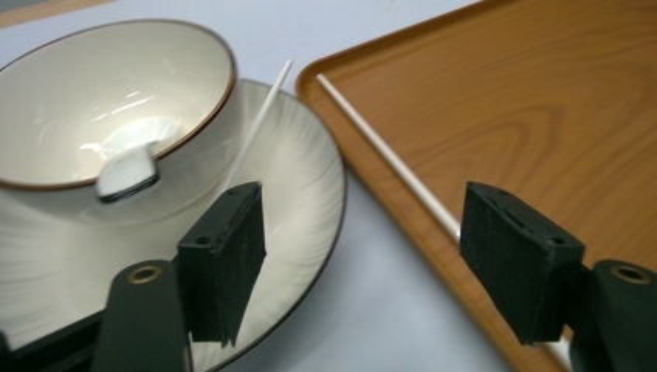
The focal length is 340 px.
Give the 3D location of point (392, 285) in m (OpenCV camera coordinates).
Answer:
(0.032, 0.049, 0.164)

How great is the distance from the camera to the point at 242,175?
19.9 cm

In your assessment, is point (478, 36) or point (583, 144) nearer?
point (583, 144)

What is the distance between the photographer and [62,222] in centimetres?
18.2

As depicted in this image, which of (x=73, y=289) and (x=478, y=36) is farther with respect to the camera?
(x=478, y=36)

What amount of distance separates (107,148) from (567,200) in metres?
0.26

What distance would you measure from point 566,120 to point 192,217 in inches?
9.66

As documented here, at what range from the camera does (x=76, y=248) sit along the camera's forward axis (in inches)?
6.85

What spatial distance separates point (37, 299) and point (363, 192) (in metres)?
0.17

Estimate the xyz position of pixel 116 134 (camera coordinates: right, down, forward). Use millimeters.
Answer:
(-117, -29, 186)

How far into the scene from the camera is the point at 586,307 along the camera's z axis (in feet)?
0.20

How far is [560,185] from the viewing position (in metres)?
0.19

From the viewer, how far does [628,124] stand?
8.66 inches

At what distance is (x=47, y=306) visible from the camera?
154 millimetres

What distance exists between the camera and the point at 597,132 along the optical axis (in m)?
0.22

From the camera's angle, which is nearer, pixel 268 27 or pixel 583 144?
pixel 583 144

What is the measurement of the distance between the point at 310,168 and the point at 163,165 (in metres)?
0.09
